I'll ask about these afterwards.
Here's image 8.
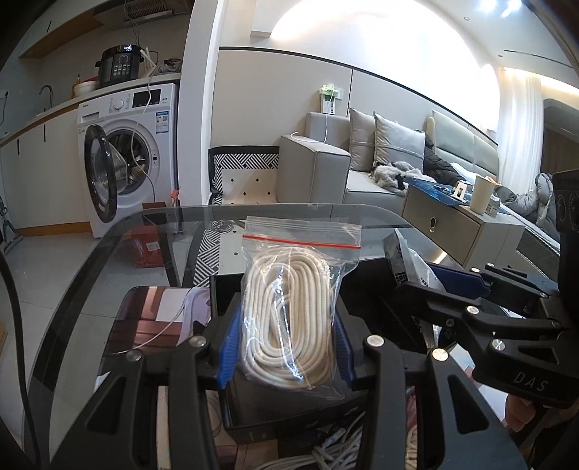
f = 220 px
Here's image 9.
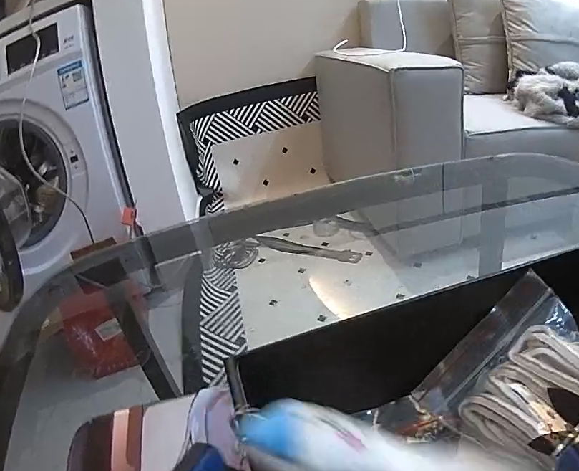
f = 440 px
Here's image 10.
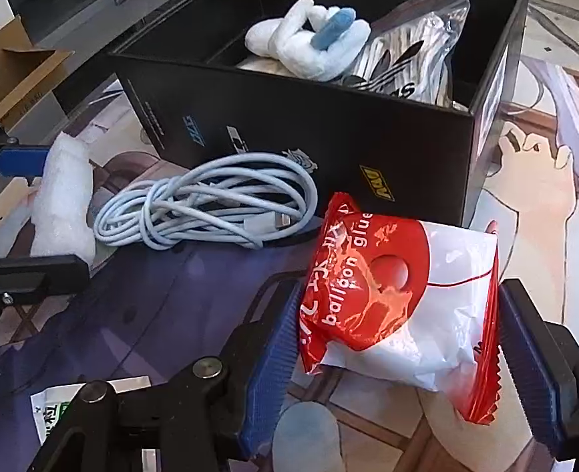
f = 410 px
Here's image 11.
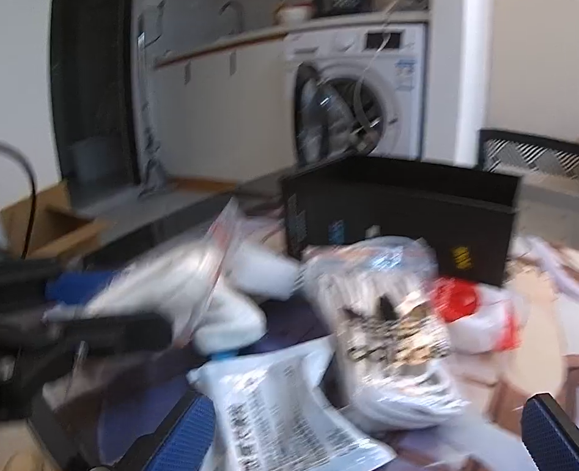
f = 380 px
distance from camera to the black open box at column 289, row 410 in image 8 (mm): 127
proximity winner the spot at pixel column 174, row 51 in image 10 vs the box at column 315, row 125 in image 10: box at column 315, row 125 in image 10
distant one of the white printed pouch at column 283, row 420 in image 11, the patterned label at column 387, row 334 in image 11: patterned label
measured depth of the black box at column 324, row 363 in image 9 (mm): 166
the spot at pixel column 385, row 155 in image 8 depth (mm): 1316
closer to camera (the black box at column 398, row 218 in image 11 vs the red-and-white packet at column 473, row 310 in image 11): red-and-white packet
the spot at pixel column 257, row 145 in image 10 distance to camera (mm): 162
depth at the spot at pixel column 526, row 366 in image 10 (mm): 80
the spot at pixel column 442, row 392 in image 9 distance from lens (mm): 173
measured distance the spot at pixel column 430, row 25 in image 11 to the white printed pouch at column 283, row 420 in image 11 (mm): 1407
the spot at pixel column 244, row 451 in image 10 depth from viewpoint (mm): 72
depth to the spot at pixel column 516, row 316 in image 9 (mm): 172
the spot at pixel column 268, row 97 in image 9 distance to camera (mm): 1611
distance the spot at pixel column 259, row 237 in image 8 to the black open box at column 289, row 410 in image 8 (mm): 129
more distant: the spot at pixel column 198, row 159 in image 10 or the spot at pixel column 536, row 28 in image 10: spot at pixel column 536, row 28 in image 10
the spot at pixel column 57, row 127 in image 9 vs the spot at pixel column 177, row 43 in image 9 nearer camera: spot at pixel column 57, row 127 in image 9
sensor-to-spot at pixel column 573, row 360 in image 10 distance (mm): 69
